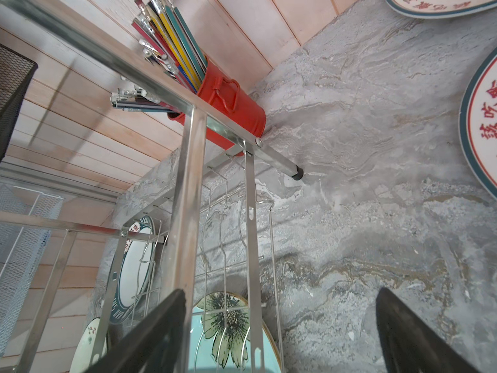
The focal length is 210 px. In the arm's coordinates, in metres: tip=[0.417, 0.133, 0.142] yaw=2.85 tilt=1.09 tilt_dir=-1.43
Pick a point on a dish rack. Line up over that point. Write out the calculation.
Dish rack: at (63, 17)
Spot straight below the gripper: (368, 296)
Offset right in the image ≈ -0.057 m
Offset up in the image ≈ 0.121 m
Image right, in the arm's axes = (cos(yaw), sin(yaw)) = (cos(2.85), sin(2.85)) = (-0.958, 0.287)
Image up, in the arm's axes = (-sin(yaw), cos(yaw)) = (-0.287, -0.958)
Move = offset right × image right + offset up × image up = -0.057 × (-0.958, 0.287) + 0.121 × (-0.287, -0.958) = (0.020, -0.132) m
New position = tip + move = (0.417, 0.133) + (0.020, -0.132) = (0.437, 0.001) m
Length of the move = √(0.020² + (-0.132)²) = 0.134 m
Lined up to begin with (within 0.02 m)? 0.134 ≥ 0.02, so no
